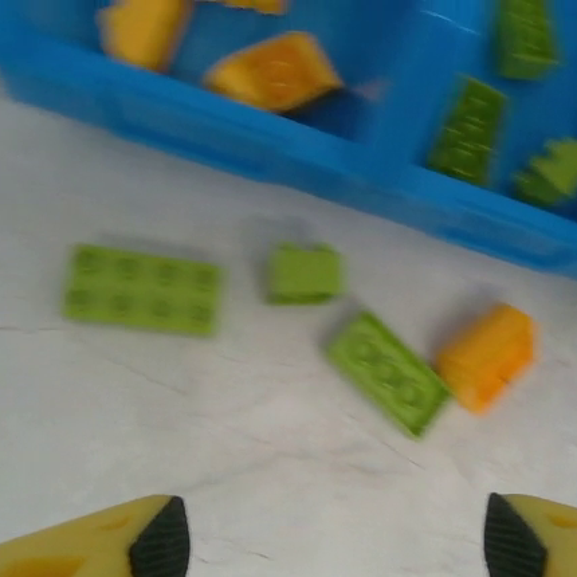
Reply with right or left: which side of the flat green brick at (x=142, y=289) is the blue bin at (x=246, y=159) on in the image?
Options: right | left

right

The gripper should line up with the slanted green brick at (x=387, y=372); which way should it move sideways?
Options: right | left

right

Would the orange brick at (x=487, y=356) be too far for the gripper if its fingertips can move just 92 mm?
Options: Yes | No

Yes

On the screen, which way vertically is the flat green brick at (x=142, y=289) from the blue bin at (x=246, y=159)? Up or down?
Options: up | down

down

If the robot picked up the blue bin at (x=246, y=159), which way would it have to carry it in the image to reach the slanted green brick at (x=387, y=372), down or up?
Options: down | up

down

